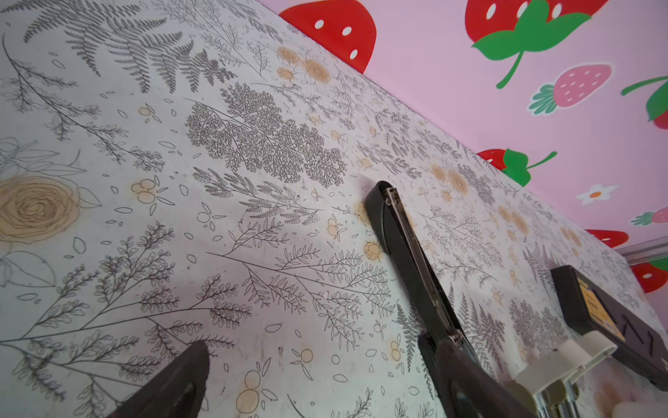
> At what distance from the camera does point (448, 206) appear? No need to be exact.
Approximately 32 centimeters.
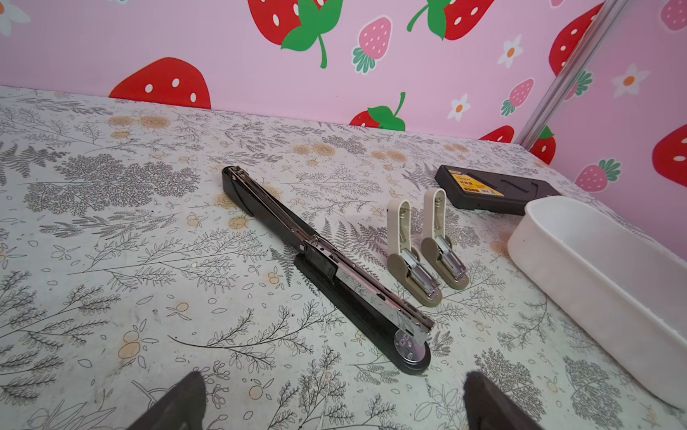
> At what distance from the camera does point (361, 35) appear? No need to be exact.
Approximately 54 centimeters.
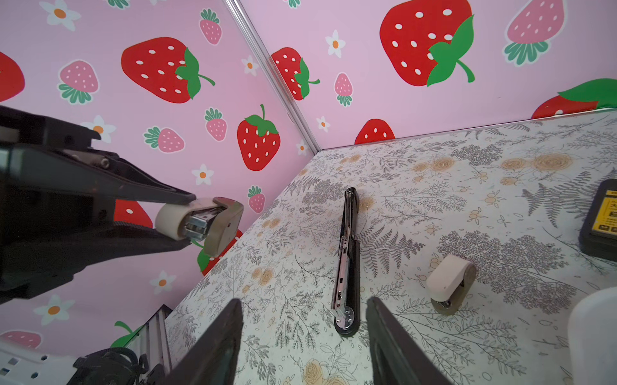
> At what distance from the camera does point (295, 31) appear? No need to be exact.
Approximately 65 centimeters.
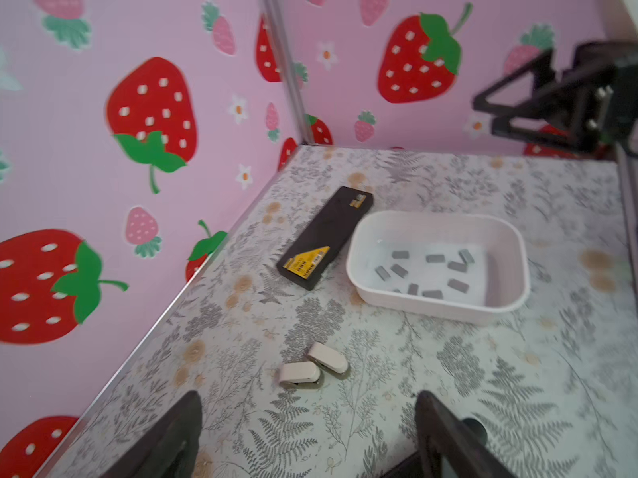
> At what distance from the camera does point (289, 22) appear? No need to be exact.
Approximately 68 centimeters.
